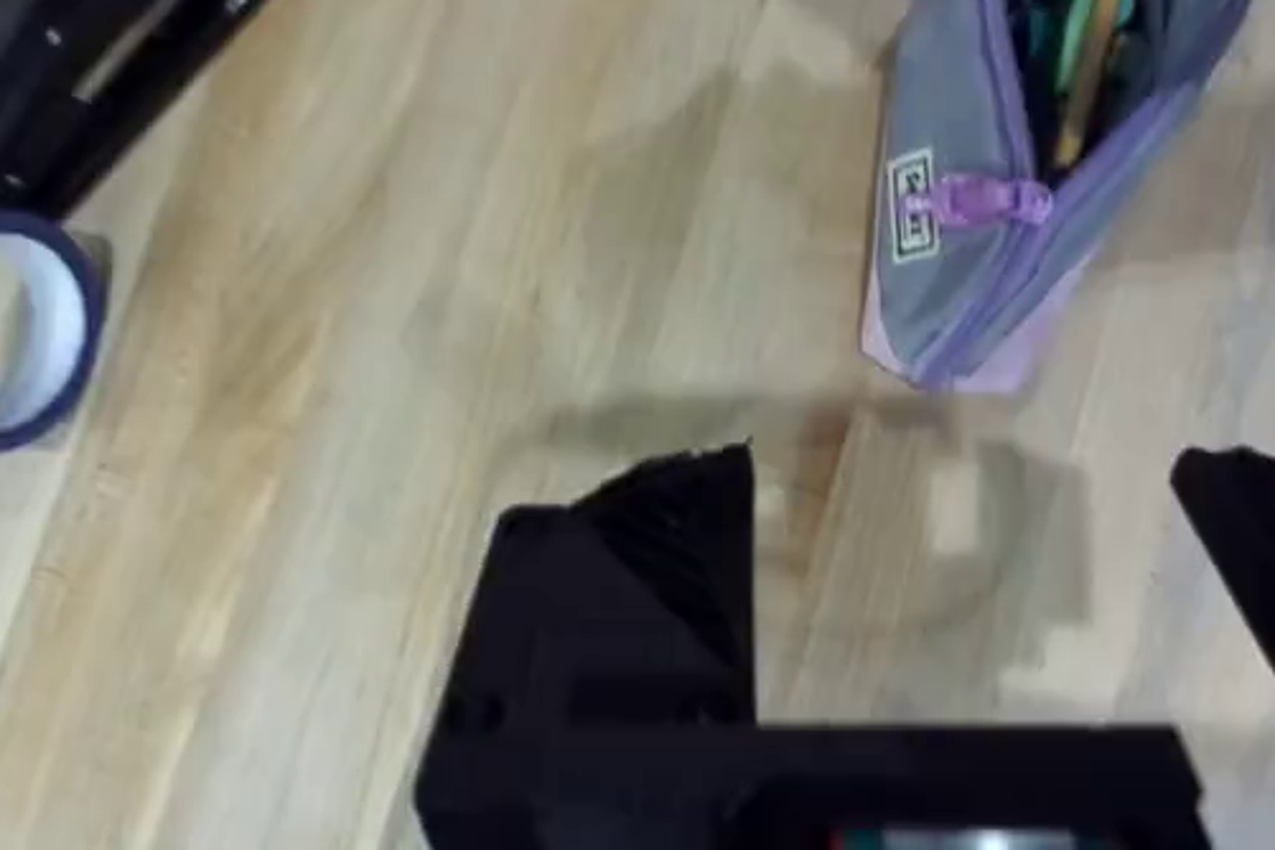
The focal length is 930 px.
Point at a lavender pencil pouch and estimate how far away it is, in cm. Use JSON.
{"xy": [993, 227], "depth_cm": 31.6}
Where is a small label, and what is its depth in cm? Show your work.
Location: (912, 166)
Opposite edges: (909, 155), (916, 259)
Apparent size = √((916 − 909)² + (259 − 155)²) = 104 px
Real size ≈ 4.0 cm
Depth = focal length × real size / apparent size = 930 × 4.0 / 104 = 35.8 cm
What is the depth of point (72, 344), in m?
0.40
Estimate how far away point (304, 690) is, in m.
0.39
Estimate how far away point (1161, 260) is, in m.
0.40
